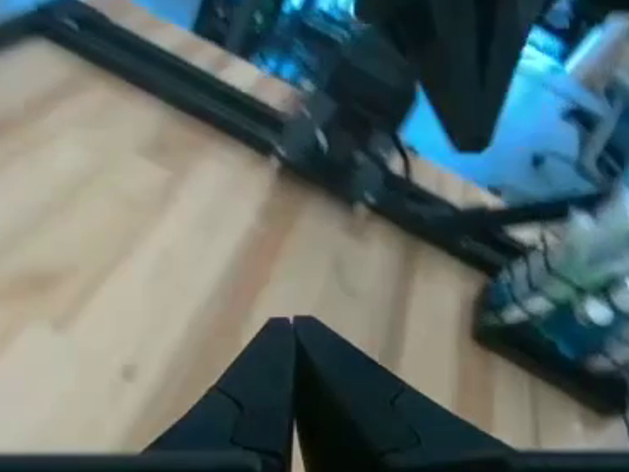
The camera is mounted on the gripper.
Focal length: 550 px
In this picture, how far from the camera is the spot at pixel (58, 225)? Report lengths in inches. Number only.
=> 16.5
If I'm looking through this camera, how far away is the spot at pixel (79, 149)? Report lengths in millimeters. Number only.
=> 493
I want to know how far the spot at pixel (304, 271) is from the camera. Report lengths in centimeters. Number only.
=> 51.1
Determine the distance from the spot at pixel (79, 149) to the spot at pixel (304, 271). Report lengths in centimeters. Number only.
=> 23.9
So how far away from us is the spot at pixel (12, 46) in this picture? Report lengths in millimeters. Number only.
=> 559
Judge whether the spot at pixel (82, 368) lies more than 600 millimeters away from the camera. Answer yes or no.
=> No.
